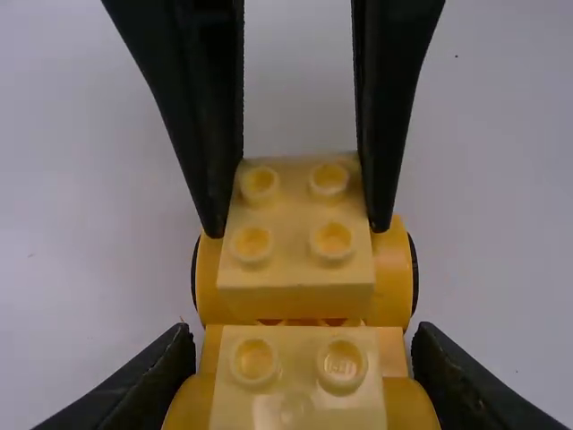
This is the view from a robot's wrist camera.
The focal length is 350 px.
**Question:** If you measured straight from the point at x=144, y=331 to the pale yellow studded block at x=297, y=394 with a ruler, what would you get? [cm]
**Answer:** 6.9

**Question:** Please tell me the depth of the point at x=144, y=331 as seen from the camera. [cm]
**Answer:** 11.1

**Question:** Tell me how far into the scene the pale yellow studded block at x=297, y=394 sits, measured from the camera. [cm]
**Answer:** 6.2

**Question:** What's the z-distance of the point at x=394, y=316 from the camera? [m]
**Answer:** 0.086

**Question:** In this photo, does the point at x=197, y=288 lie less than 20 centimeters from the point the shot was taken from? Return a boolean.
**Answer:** True

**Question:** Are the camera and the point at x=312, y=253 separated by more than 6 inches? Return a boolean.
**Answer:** False

